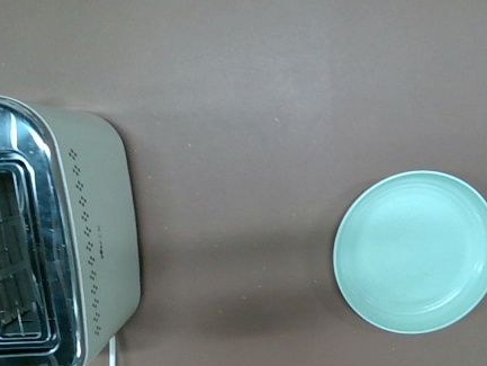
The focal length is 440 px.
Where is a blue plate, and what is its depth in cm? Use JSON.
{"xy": [416, 255], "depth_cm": 53.6}
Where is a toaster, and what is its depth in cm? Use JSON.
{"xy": [34, 176], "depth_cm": 33.3}
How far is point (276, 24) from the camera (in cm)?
48.0
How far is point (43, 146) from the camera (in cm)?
33.2
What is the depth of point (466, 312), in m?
0.535
